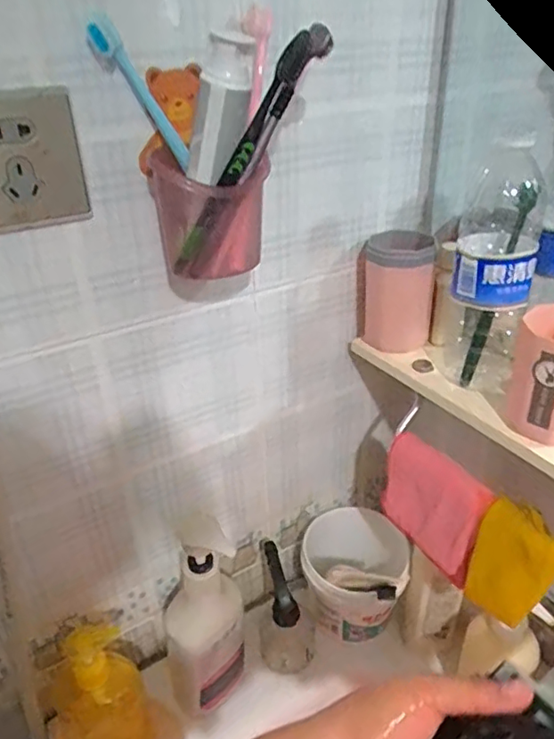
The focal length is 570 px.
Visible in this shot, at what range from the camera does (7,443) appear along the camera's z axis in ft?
1.547

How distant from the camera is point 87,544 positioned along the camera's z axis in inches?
21.96

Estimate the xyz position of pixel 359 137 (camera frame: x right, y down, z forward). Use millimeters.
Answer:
(73, -206, 509)

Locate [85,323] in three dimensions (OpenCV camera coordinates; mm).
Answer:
(-154, -37, 458)

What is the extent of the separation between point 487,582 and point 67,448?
1.234 feet

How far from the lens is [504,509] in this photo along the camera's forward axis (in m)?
0.464

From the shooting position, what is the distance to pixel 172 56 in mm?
384

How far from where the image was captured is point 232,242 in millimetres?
408

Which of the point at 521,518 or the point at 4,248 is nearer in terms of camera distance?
the point at 4,248

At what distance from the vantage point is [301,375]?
605 mm

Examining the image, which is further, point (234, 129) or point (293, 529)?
point (293, 529)

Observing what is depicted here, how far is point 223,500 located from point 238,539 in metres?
0.074

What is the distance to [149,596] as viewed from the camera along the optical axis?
63.6 centimetres

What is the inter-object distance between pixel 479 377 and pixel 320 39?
31.3 cm

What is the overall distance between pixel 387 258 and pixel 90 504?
0.360m

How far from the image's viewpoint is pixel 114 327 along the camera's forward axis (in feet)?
1.551

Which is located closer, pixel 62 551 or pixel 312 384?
pixel 62 551

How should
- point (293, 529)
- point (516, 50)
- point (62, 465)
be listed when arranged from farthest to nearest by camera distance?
point (293, 529) > point (516, 50) > point (62, 465)

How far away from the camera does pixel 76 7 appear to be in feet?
1.166

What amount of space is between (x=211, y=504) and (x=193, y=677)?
0.174m

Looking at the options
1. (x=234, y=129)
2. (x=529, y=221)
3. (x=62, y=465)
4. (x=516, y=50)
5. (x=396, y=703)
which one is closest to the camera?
(x=396, y=703)

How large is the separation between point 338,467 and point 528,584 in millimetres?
296

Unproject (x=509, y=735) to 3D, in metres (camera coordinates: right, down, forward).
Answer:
(0.116, 0.182, 0.281)
